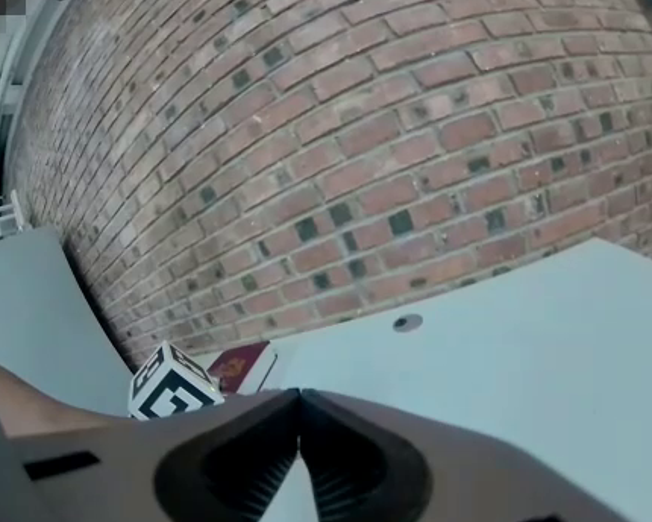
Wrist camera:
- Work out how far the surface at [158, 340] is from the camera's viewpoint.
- Roughly 70.4 cm.
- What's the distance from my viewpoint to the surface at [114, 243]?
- That's 60.1 cm.
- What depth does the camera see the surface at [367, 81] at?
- About 36.1 cm from the camera.
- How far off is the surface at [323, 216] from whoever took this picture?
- Close to 45.5 cm.
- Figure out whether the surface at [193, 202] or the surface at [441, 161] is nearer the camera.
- The surface at [441, 161] is closest.
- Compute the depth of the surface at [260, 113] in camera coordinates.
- It's 41.0 cm away.
